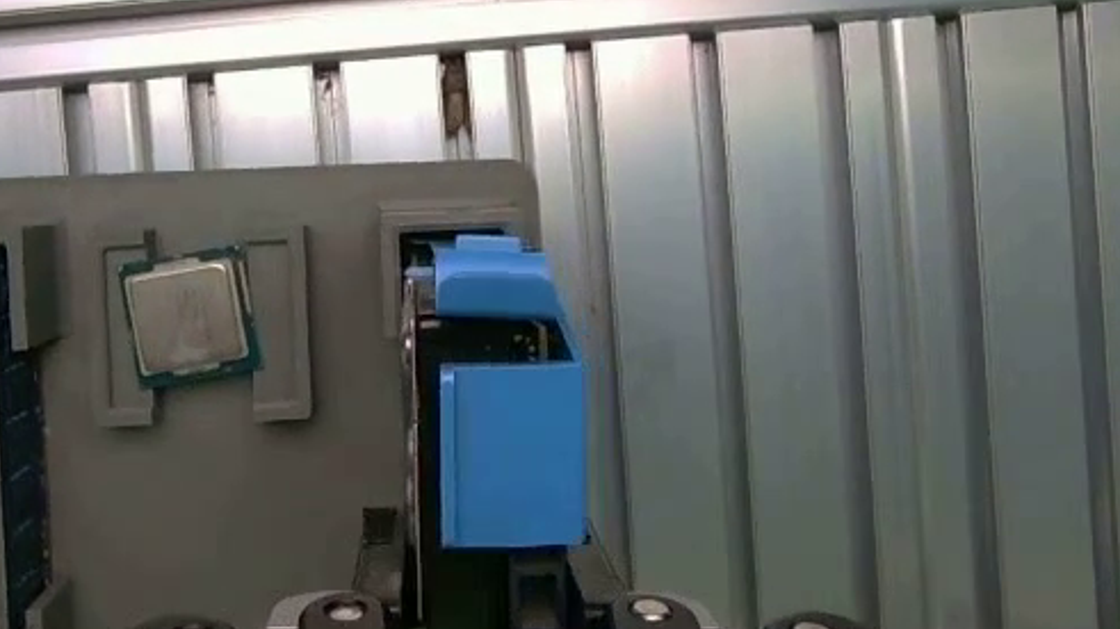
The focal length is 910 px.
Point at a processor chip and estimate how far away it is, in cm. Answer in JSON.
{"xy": [190, 315], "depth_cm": 26.5}
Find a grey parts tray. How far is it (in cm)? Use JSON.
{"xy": [210, 497], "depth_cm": 27.9}
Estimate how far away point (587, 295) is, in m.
0.287
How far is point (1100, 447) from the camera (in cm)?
29.0
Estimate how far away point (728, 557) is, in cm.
28.9
